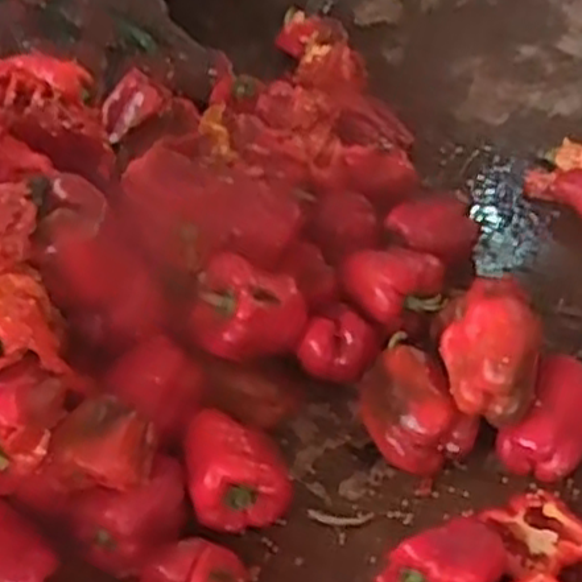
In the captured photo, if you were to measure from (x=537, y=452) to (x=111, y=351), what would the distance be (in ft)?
1.324

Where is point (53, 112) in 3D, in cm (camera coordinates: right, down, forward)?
(-24.4, -18.3, 95.8)

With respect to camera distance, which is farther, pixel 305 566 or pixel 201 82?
pixel 201 82

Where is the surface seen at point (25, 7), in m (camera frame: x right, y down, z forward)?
(-0.323, -0.344, 1.143)

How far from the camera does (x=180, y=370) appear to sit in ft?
2.836

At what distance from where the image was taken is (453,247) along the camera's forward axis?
3.523ft

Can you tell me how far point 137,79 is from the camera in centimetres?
101.7

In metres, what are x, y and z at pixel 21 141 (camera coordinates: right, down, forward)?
(-0.268, -0.148, 0.927)

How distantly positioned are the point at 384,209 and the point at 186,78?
349 millimetres

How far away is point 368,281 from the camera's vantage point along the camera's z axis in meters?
0.950

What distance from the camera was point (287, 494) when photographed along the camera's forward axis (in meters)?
0.827

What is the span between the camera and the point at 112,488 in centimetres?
76.3

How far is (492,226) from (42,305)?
564mm

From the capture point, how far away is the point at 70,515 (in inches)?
32.68

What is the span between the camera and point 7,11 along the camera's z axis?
1144mm

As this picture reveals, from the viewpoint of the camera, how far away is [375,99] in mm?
1208

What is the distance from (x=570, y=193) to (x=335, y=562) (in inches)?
21.67

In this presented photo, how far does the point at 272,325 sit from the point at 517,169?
1.483 feet

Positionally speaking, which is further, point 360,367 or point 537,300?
point 537,300

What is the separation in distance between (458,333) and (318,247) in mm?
198

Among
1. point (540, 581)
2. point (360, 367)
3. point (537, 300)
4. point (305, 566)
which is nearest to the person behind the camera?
point (540, 581)

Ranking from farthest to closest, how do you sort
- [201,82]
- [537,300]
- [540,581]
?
1. [201,82]
2. [537,300]
3. [540,581]

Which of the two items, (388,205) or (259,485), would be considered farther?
(388,205)
